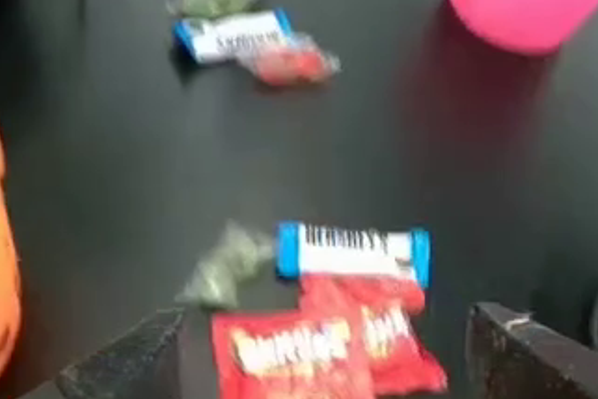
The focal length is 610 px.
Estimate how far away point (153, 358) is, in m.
0.08
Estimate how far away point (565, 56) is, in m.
0.50
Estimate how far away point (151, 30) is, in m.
0.44
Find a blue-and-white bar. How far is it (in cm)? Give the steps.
Pixel: (351, 252)
Edge pixels: (275, 249), (431, 260)
Apparent size = √((431 − 275)² + (260 − 249)²) = 156 px
Actual size ≈ 9.5 cm
Depth = focal length × actual size ÷ apparent size = 610 × 9.5 ÷ 156 = 37.1 cm
